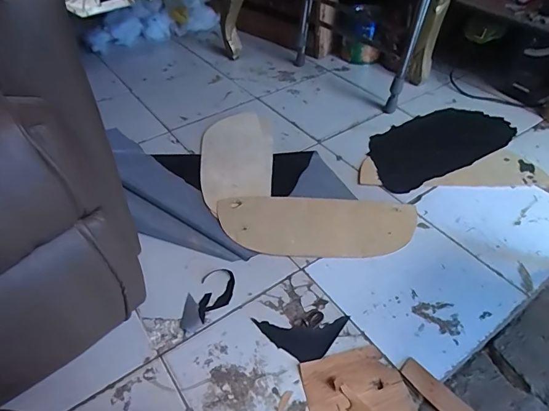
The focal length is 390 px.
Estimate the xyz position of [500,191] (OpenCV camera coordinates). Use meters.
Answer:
(0.518, -0.033, 0.907)

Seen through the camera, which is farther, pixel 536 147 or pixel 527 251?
pixel 536 147

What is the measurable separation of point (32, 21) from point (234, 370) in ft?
1.774

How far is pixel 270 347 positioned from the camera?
2.158 ft

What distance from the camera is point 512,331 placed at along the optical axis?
68.3cm

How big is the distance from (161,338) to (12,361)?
249 mm

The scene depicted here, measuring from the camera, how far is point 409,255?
2.585 ft

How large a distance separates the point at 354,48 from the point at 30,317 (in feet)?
4.122

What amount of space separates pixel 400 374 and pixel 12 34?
680mm

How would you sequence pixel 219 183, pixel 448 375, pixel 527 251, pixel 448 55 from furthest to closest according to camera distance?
pixel 448 55, pixel 219 183, pixel 527 251, pixel 448 375

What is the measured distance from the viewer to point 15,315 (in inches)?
17.71

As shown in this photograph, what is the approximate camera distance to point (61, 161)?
16.90 inches

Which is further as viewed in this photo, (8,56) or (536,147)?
(536,147)

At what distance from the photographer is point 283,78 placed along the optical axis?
52.22 inches

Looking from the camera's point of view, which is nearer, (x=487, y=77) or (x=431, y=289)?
(x=431, y=289)

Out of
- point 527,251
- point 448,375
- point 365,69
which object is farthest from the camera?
point 365,69

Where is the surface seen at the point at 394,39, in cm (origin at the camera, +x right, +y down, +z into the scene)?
(38.3, -53.2, 126.2)

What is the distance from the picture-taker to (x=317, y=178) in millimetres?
946

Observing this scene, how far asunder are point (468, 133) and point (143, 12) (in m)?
1.201

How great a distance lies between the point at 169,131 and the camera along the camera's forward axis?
108.5cm

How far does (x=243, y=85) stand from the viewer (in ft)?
4.229

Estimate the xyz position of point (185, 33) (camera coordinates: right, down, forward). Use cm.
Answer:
(-37.0, -71.7, 164.5)

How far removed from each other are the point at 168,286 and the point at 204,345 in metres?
0.147
